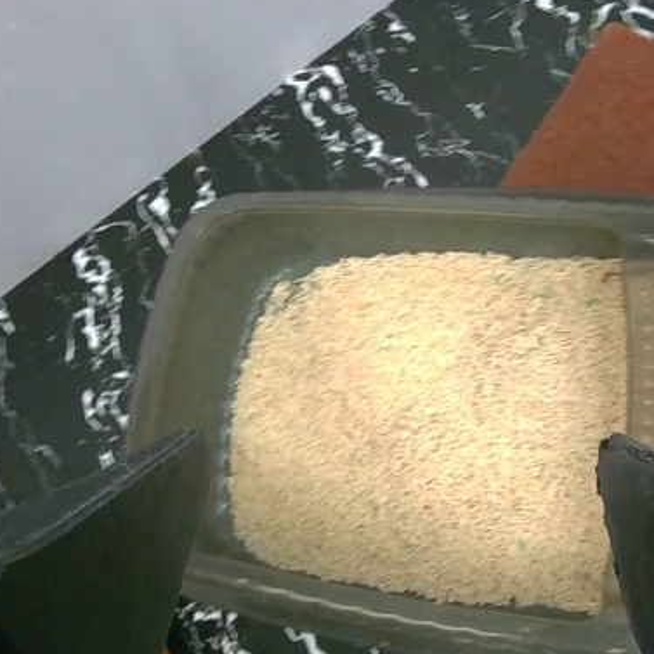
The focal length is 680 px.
1. Please find the distance between the litter box @ column 422, row 215 and the gripper's fingertips.
Options: 56.0 cm | 27.7 cm
27.7 cm
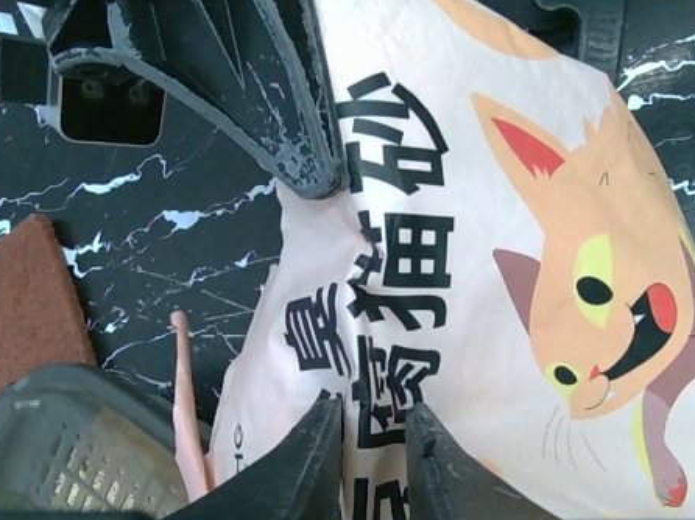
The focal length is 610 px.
2. Please find the distance between the litter box @ column 53, row 452 and the gripper's fingertips.
Options: 20.4 cm | 9.5 cm
20.4 cm
